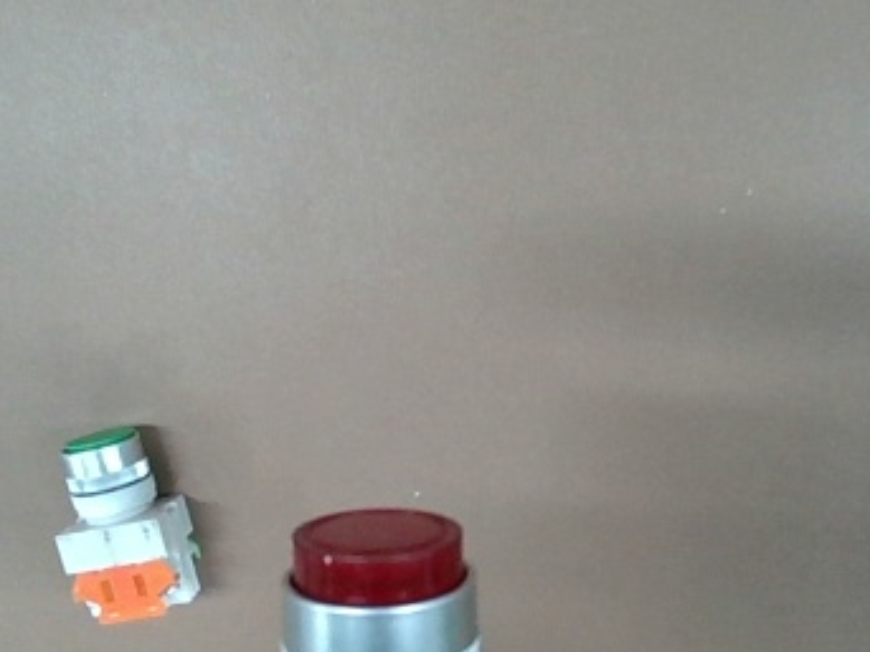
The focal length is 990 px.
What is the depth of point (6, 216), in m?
0.33
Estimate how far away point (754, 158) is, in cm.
31.1
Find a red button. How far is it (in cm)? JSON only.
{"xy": [369, 556], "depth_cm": 12.8}
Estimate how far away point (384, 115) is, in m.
0.31
